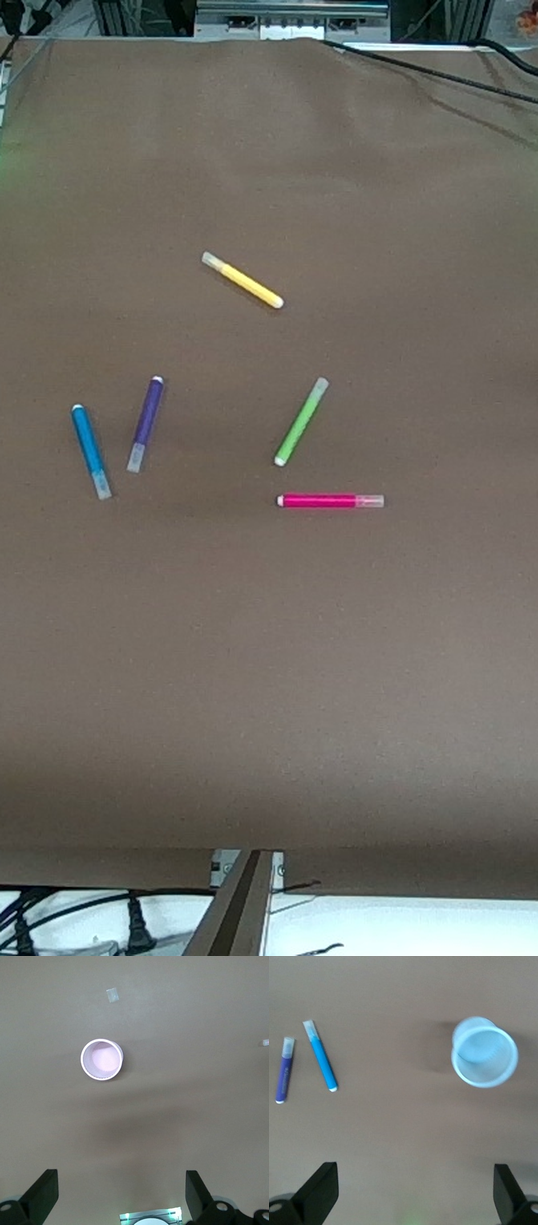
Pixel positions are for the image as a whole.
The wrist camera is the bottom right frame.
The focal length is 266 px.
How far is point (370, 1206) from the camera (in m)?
0.605
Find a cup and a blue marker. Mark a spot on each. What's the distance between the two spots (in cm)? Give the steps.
Cup: at (484, 1052), depth: about 46.7 cm
Blue marker: at (319, 1055), depth: about 46.8 cm
Difference in the image plane: about 29.2 cm
Depth difference = 46.8 - 46.7 = 0.1 cm
Straight-line distance = sqrt(difference in the image plane^2 + depth difference^2) = sqrt(29.2^2 + 0.1^2) = 29.2 cm
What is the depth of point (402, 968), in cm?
42.4
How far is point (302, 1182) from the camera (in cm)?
58.2
